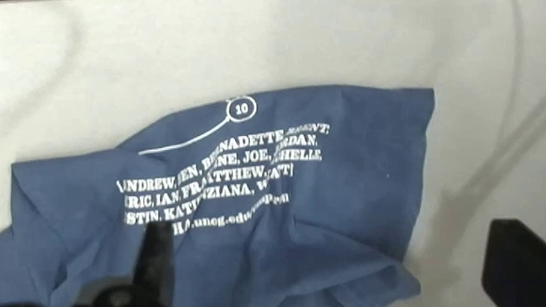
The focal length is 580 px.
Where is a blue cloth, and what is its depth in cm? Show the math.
Pixel: (280, 172)
Endpoints: (11, 205), (409, 234)
Apparent size = sqrt((409 - 11)^2 + (234 - 205)^2) = 399 px
True size: about 41.9 cm
Depth = focal length * true size / apparent size = 580 * 41.9 / 399 = 60.9 cm
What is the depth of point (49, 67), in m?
0.54
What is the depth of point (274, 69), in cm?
57.5
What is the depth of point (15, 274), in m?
0.58
